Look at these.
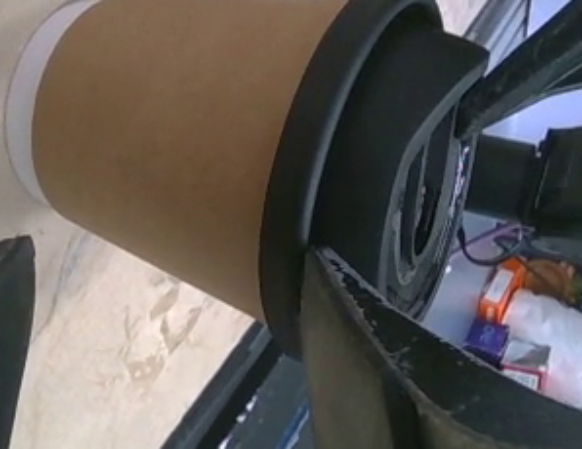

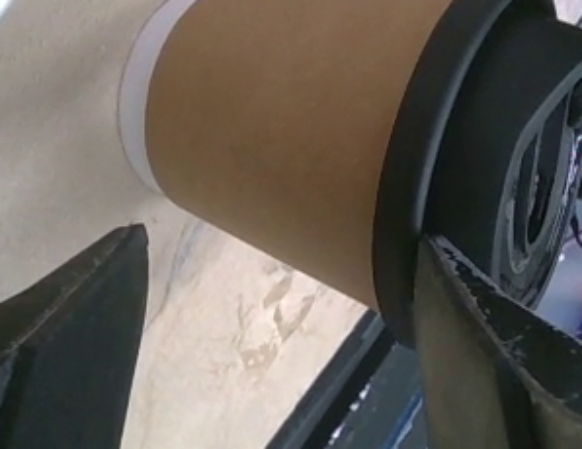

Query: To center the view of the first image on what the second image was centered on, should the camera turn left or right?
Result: left
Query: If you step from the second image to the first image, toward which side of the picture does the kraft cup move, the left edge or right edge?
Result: left edge
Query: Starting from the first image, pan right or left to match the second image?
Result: left
